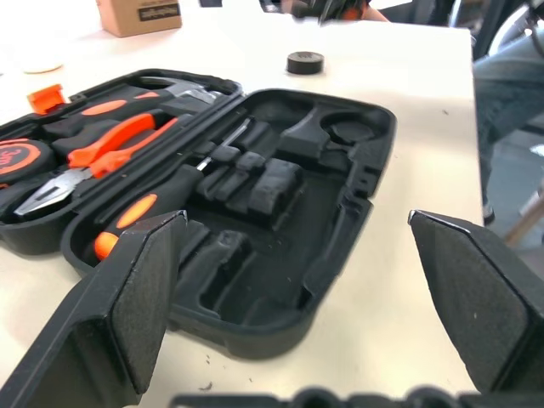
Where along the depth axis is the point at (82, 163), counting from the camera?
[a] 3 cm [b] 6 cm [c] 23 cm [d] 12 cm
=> [c] 23 cm
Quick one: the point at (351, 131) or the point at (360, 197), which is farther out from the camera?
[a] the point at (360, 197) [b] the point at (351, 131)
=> [b] the point at (351, 131)
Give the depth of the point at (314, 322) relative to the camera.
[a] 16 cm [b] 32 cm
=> [a] 16 cm
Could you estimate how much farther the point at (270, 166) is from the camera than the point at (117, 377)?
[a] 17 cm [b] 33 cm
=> [a] 17 cm
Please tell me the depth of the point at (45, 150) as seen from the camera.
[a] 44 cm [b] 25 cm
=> [b] 25 cm
